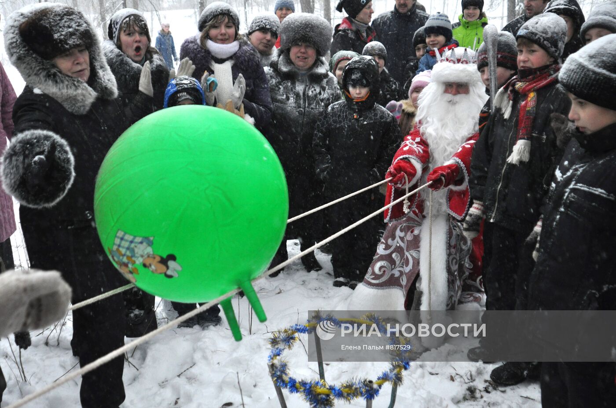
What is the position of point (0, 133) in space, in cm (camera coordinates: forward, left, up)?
(409, 264, 61)

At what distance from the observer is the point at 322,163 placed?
15.2 feet

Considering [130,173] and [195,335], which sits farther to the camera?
[195,335]

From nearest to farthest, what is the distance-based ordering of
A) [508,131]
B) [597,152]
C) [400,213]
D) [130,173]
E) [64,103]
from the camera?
[130,173]
[597,152]
[64,103]
[508,131]
[400,213]

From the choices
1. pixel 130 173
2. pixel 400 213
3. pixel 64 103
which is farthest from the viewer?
pixel 400 213

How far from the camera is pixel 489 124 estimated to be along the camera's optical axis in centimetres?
323

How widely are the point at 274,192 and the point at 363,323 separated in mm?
1600

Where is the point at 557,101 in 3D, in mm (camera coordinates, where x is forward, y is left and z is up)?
(2805, -1463, 602)

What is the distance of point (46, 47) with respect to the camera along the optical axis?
97.9 inches

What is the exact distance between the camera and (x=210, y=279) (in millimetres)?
1519

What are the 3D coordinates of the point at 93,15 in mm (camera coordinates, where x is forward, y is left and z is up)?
(31516, 14118, 12421)

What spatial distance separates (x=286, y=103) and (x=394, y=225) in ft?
6.07

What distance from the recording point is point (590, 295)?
6.51 ft

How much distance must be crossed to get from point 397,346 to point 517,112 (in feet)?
5.38

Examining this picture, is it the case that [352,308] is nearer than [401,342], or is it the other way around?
[401,342]

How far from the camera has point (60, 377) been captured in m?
3.23

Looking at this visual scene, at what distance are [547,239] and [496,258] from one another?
1053 mm

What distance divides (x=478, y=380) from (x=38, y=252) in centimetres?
278

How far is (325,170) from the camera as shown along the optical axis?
4.63 metres

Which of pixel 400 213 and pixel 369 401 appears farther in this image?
pixel 400 213

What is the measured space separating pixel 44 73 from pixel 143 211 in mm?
1528

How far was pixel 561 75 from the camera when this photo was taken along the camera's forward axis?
6.98ft

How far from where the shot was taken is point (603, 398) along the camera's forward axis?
200cm
